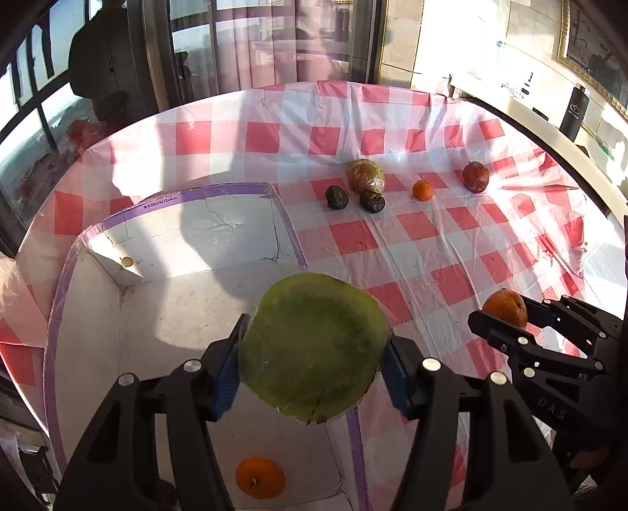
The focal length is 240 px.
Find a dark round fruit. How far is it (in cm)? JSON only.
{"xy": [336, 197], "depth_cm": 34.9}
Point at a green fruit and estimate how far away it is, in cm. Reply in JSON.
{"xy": [313, 343], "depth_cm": 9.1}
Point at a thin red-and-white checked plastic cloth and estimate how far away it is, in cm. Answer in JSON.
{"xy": [432, 260], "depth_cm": 31.7}
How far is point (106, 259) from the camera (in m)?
0.217
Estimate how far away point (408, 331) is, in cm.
25.5
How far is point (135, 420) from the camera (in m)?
0.045
